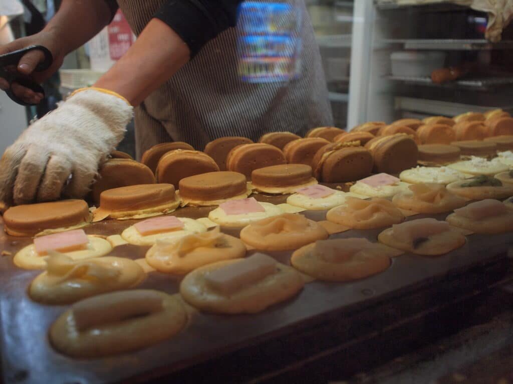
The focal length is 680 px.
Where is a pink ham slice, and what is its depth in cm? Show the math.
Location: (339, 249)
Edge pixels: (314, 252), (371, 243)
Apparent size = sqrt((371 - 314)^2 + (252 - 243)^2) = 58 px
Physical size: about 4.4 cm
Distance from the camera = focal length * physical size / apparent size = 680 * 4.4 / 58 = 51.6 cm
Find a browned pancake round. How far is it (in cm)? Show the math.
Location: (44, 217)
Edge pixels: (4, 223), (88, 210)
Apparent size = sqrt((88 - 4)^2 + (223 - 210)^2) = 85 px
Physical size: about 7.5 cm
Distance from the camera = focal length * physical size / apparent size = 680 * 7.5 / 85 = 60.0 cm
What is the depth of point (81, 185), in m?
0.652
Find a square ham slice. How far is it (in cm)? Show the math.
Location: (241, 274)
Edge pixels: (209, 285), (275, 261)
Apparent size = sqrt((275 - 209)^2 + (285 - 261)^2) = 70 px
Physical size: about 4.8 cm
Distance from the camera = focal length * physical size / apparent size = 680 * 4.8 / 70 = 46.6 cm
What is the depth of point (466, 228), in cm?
57.9
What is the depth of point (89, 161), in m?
0.643
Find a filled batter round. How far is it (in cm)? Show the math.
Location: (117, 323)
Edge pixels: (49, 337), (185, 310)
Apparent size = sqrt((185 - 49)^2 + (337 - 310)^2) = 139 px
Physical size: about 8.7 cm
Distance from the camera = focal length * physical size / apparent size = 680 * 8.7 / 139 = 42.6 cm
